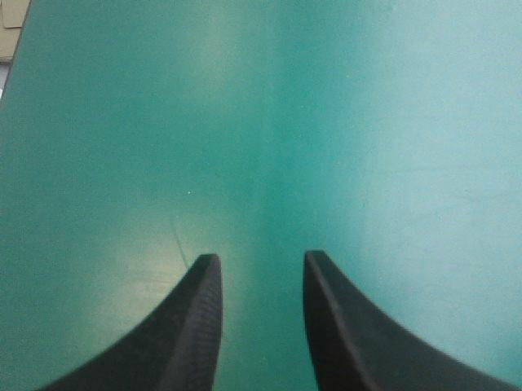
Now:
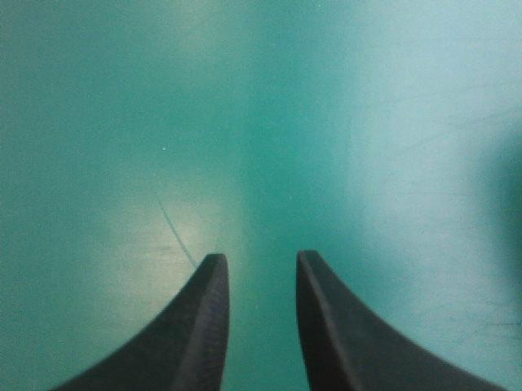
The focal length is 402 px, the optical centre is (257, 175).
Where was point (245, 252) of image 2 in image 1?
[256, 303]
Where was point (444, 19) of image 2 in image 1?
[463, 99]
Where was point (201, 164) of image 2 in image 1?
[222, 211]
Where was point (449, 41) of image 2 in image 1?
[466, 120]
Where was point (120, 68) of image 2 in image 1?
[155, 113]
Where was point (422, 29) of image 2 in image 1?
[441, 106]
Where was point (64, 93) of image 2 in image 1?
[100, 131]
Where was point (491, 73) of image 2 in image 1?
[506, 153]
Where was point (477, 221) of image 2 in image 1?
[487, 295]
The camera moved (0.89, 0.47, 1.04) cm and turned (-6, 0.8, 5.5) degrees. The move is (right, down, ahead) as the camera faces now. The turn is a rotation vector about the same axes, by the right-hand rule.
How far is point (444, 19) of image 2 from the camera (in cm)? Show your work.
Same point in image 1: (463, 99)
Lens distortion: small
Corrected for the turn = (463, 99) rotated by (6, -0.8, -5.5) degrees = (451, 35)
Parallax in y = 35 - 19 = 16 px
Pixels from centre = 35 - 175 = -140 px
Depth = (focal length · move down - pixels from centre · move ahead) / parallax = (402 · 0.47 - (-140) · 1.04) / 16 = (188.94 - (-145.6)) / 16 = 334.54 / 16 = 20.9 cm
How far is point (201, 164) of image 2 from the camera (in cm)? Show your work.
Same point in image 1: (222, 211)
Lens distortion: small
Corrected for the turn = (222, 211) rotated by (6, -0.8, -5.5) degrees = (218, 172)
Parallax in x = 218 - 201 = 17 px
Pixels from centre = 218 - 257 = -39 px
Depth = (focal length · move right - pixels from centre · move ahead) / parallax = (402 · 0.89 - (-39) · 1.04) / 17 = (357.78 - (-40.56)) / 17 = 398.34 / 17 = 23.4 cm
